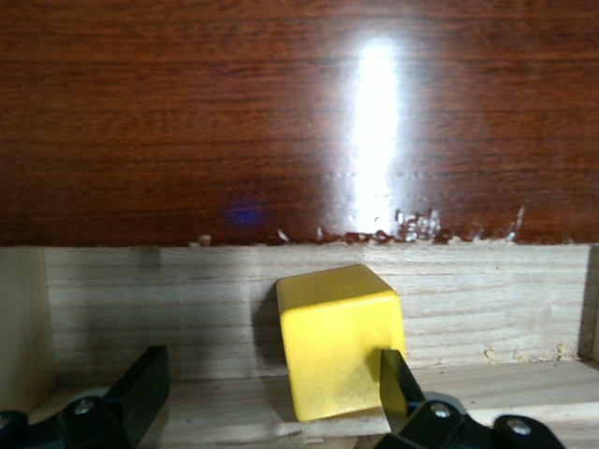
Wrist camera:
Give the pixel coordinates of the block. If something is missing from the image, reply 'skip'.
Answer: (x=342, y=341)
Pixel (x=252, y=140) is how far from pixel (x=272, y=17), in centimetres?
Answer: 3.2 cm
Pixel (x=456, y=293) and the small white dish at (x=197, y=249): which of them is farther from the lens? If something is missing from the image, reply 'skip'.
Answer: skip
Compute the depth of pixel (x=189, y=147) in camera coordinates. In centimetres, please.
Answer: 9.5 cm
